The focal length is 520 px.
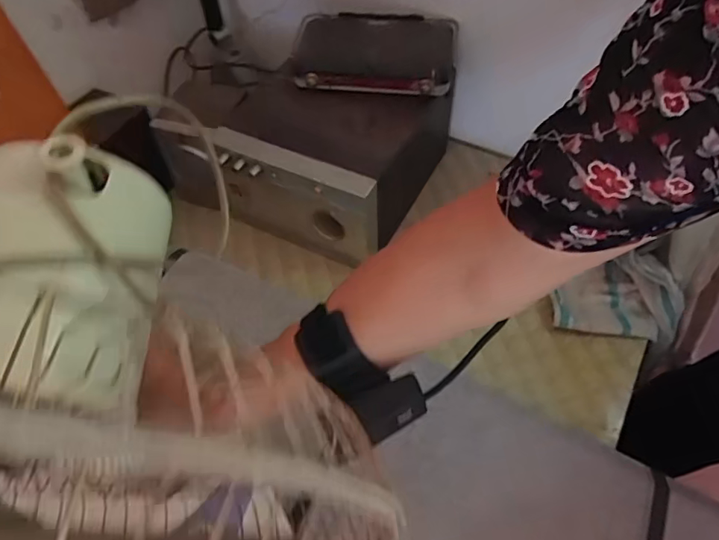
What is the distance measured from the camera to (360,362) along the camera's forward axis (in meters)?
0.341

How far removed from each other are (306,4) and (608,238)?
31.40 inches

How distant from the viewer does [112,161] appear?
24.9 cm

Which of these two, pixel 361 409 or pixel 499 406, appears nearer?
pixel 361 409

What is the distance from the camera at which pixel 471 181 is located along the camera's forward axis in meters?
0.806

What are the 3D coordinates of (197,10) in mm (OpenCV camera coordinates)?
(-259, -415, 834)

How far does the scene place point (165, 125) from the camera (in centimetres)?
67.4

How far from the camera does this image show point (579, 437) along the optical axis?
54.9 centimetres

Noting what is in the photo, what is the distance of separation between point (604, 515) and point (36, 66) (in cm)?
69.5

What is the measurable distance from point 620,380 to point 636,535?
0.588ft

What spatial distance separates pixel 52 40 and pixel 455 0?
528 mm

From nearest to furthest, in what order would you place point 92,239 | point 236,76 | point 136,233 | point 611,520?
point 92,239, point 136,233, point 611,520, point 236,76

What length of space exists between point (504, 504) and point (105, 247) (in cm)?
43.0

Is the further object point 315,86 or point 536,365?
point 315,86

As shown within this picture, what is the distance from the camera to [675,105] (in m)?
0.211

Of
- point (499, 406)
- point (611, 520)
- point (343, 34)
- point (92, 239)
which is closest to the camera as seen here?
point (92, 239)

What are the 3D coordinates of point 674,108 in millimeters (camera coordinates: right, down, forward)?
(128, -66, 212)

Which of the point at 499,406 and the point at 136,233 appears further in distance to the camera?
the point at 499,406

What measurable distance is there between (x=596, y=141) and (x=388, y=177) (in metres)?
0.410

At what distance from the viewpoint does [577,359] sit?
2.022 ft

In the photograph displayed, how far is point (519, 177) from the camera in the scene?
0.277 metres

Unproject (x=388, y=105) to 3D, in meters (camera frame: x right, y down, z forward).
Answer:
(0.037, -0.213, 0.674)

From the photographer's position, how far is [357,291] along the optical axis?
0.343 m
